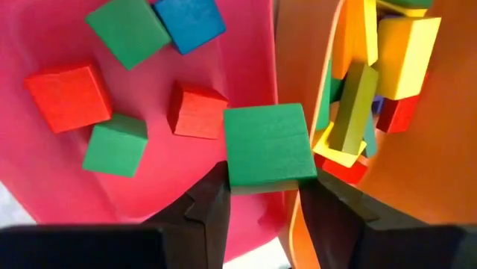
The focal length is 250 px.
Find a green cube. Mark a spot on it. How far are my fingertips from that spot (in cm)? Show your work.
Where the fingertips would meet: at (262, 178), depth ≈ 10.9 cm
Green cube: at (266, 144), depth ≈ 7.7 cm
Ahead = object depth - fingertip depth = 7.7 - 10.9 = -3.2 cm
Right of the fingertips ≈ -0.2 cm
Down from the fingertips ≈ -1.6 cm
Straight-line distance = √(ahead² + right² + down²) = √((-3.2)² + (-0.2)² + (-1.6)²) = 3.6 cm
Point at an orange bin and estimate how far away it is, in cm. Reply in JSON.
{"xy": [440, 172], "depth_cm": 23.7}
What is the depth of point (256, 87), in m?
0.154
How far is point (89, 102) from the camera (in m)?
0.130
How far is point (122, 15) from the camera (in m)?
0.119
